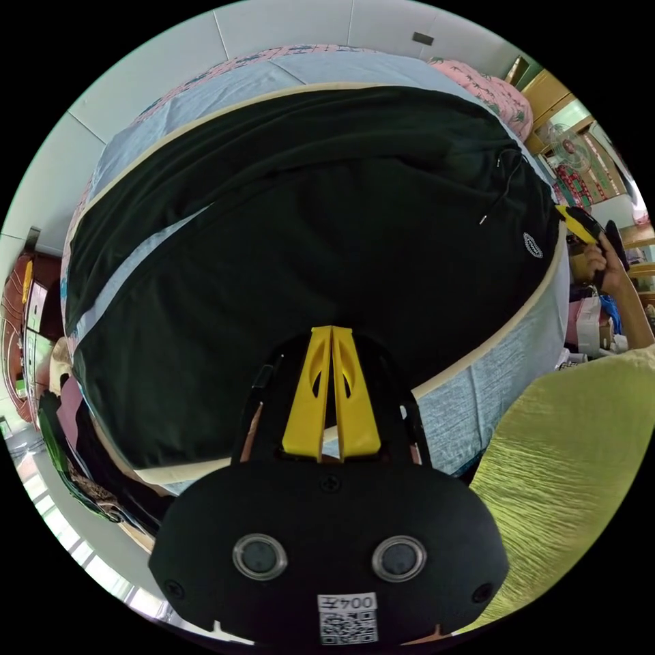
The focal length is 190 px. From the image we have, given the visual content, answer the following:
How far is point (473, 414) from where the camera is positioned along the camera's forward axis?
39.9 cm

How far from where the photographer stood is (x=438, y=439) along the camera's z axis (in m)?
0.396

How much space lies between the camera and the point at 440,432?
39.6cm

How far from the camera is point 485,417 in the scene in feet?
1.312

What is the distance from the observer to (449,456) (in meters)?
0.398

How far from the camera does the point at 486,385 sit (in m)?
0.398

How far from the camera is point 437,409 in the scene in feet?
1.289

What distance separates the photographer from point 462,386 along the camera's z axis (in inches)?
15.52
